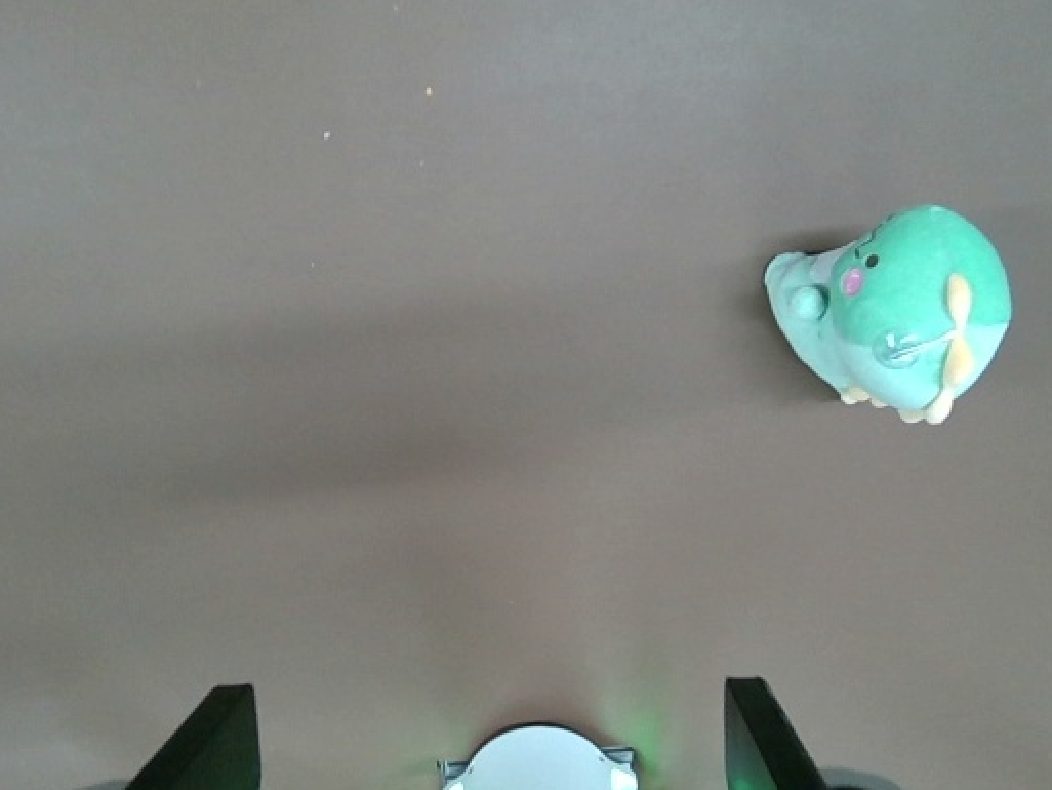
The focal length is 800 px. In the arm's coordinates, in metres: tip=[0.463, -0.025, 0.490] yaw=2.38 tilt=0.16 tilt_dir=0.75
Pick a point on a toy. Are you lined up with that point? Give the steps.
Toy: at (897, 317)
Going straight down, the gripper lands at: (530, 317)
Offset right in the image ≈ 0.220 m
Offset up in the image ≈ 0.026 m
Image right, in the arm's axes = (cos(yaw), sin(yaw)) = (cos(2.38), sin(2.38)) = (-0.724, 0.690)
Image up, in the arm's axes = (-sin(yaw), cos(yaw)) = (-0.690, -0.724)
Move = offset right · image right + offset up · image up = 0.220 · (-0.724, 0.690) + 0.026 · (-0.690, -0.724) = (-0.177, 0.133) m
Goal = tip + move = (0.463, -0.025) + (-0.177, 0.133) = (0.286, 0.108) m
Distance to move = √((-0.177)² + 0.133²) = 0.221 m
Lined up (within 0.02 m)? 0.221 ≥ 0.02, so no
